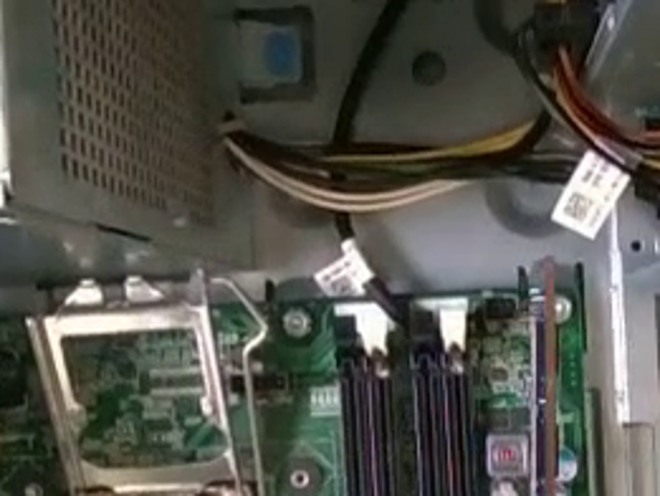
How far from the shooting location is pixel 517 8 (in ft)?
0.957

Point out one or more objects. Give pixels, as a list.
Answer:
- thin upright blade [539, 477]

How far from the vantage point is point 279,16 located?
0.985 ft

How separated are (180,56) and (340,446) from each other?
11.2cm

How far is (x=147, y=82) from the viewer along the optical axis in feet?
0.698

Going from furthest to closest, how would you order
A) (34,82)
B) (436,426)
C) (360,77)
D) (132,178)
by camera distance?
(360,77), (436,426), (132,178), (34,82)

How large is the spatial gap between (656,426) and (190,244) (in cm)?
14.4

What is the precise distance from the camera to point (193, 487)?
27.8 centimetres

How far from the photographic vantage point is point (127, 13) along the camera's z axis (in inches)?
8.03

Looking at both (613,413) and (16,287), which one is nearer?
(613,413)

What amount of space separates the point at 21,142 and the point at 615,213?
177 millimetres

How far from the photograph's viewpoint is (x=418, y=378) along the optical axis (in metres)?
0.269

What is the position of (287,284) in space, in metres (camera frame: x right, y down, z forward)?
(-0.012, 0.011, 0.293)

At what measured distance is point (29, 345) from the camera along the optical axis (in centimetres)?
29.2

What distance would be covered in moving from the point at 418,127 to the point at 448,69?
0.019 metres

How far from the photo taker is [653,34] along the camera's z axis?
19.9 cm

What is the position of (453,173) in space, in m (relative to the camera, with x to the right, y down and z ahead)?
(0.035, -0.020, 0.279)

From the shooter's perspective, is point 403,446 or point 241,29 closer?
point 403,446
